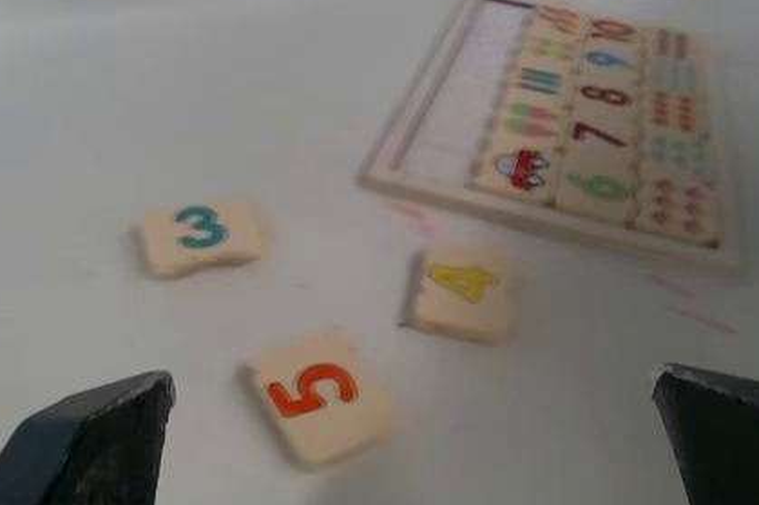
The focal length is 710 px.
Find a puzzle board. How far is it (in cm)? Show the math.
Location: (567, 120)
Edges: (414, 89), (722, 155)
Size in pixels = √((722 − 414)² + (155 − 89)²) = 315 px
Physical size ≈ 12.7 cm
Depth = focal length × physical size / size in pixels = 710 × 12.7 / 315 = 28.6 cm
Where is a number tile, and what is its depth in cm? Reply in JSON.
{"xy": [325, 404], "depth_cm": 17.9}
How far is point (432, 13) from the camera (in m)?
0.37
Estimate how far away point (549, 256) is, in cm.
23.5
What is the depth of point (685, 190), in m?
0.26
